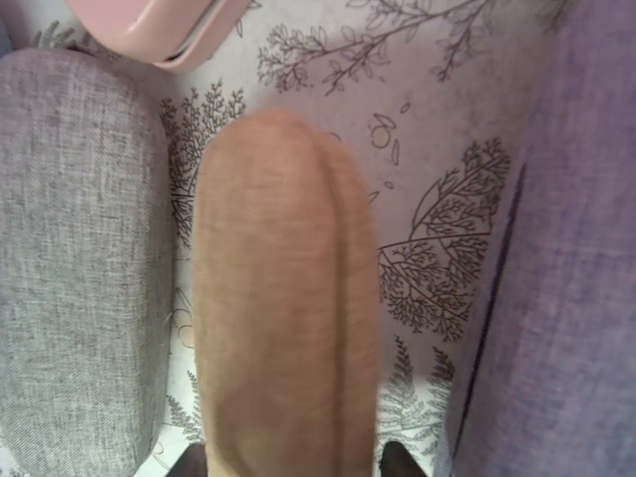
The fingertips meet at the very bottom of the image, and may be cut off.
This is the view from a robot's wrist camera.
### How far apart are the fingertips and the lavender case located at <617, 294>? Give it in cm.
8.7 cm.

